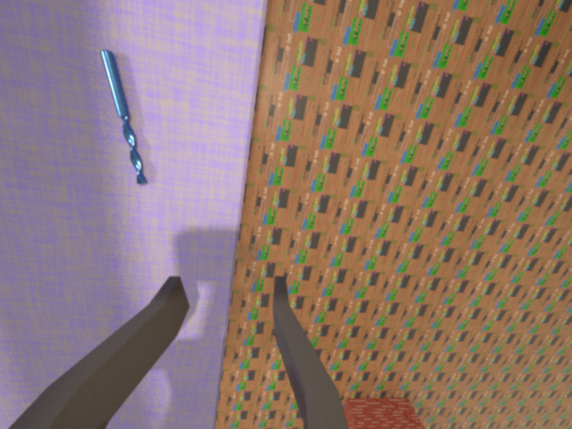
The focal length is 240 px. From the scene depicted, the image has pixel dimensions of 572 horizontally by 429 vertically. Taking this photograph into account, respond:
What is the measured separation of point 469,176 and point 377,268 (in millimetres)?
601

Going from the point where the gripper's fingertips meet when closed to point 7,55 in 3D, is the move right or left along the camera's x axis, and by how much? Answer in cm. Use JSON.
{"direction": "left", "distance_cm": 10.4}

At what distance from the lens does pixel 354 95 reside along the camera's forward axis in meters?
0.924

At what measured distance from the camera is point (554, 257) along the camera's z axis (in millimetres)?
1357

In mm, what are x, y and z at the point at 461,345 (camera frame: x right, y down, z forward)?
(1131, 845, 1544)

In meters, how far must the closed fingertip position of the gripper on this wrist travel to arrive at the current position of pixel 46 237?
0.123

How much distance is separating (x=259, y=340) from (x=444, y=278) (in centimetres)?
107.2

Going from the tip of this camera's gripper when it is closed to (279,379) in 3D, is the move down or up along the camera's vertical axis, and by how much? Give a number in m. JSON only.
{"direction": "down", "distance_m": 0.957}

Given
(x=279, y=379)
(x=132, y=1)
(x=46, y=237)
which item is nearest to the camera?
(x=132, y=1)

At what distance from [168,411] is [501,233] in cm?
160.8

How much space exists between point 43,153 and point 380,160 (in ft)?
3.500

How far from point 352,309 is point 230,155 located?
1.361 m

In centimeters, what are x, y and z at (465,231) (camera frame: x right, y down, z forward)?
(90.9, 8.7, 121.9)

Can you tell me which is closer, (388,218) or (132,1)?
(132,1)

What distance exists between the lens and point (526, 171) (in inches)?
44.68

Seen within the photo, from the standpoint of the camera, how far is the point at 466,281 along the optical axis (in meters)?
1.345

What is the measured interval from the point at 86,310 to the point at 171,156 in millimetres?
131

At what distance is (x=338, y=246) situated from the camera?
45.79 inches

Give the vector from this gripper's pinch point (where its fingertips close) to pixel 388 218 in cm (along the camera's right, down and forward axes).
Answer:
(51.4, -2.5, 100.8)

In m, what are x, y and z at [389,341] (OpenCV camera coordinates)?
(0.625, 0.764, 1.449)

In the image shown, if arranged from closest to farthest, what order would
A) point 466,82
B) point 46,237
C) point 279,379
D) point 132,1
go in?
point 132,1 → point 46,237 → point 466,82 → point 279,379

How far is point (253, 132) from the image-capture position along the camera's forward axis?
0.929 meters

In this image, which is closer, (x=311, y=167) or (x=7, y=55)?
(x=7, y=55)

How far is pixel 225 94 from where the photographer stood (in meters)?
0.133

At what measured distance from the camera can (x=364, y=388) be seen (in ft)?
5.196

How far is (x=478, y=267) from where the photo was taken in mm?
1317

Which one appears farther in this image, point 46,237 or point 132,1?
point 46,237
